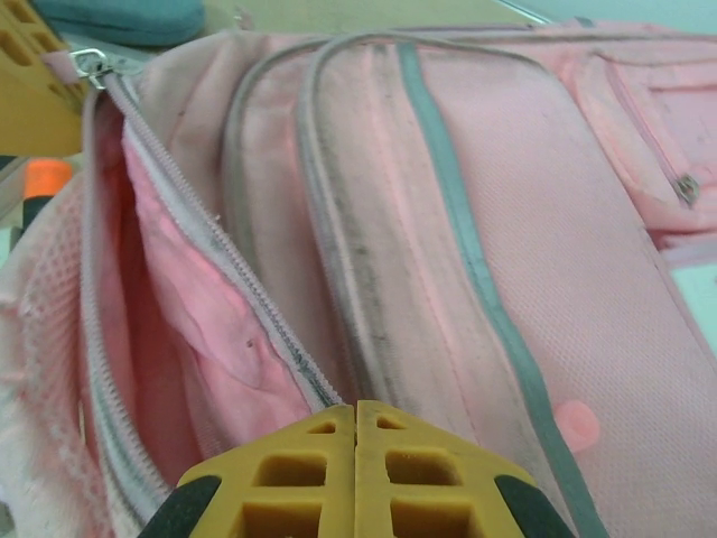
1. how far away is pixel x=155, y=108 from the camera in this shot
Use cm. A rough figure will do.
around 15 cm
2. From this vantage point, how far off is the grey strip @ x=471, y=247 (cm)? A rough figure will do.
around 16 cm
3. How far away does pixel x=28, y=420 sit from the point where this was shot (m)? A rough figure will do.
around 0.11 m
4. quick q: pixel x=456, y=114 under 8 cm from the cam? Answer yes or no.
no
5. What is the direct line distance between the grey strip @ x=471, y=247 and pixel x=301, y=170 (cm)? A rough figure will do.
around 7 cm
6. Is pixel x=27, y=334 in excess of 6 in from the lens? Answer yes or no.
no
